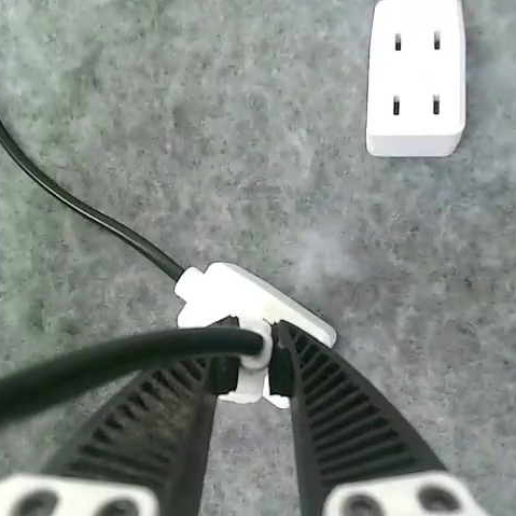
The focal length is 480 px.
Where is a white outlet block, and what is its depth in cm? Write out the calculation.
Location: (417, 74)
Edge pixels: (368, 78), (465, 78)
Size in the image = 465 - 368 = 97 px
Physical size: about 2.9 cm
Distance = focal length * physical size / size in the image = 480 * 2.9 / 97 = 14.4 cm
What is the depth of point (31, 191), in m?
0.199
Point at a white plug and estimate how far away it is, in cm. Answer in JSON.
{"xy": [249, 376], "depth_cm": 12.8}
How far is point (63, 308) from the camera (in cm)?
19.3
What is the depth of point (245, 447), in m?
0.175
